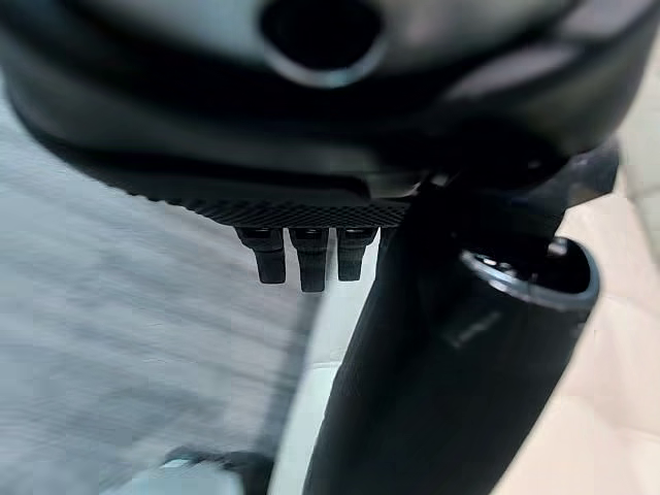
Q: How far is point (109, 323) from where the picture was taken?
A: 0.571 m
Q: Distance of point (367, 152) from the lens?
A: 0.059 m
Q: How far from the camera would you say point (245, 397) is?
A: 0.622 m
Q: Estimate how far from the lens point (127, 477) is.
A: 0.515 m
Q: How far into the scene is point (172, 317), counting from the camera?
A: 0.614 m
Q: 0.08 m: is point (310, 124) farther than that from the camera? True or false?
A: false
Q: Estimate how far from the lens point (232, 182) is.
A: 0.066 m
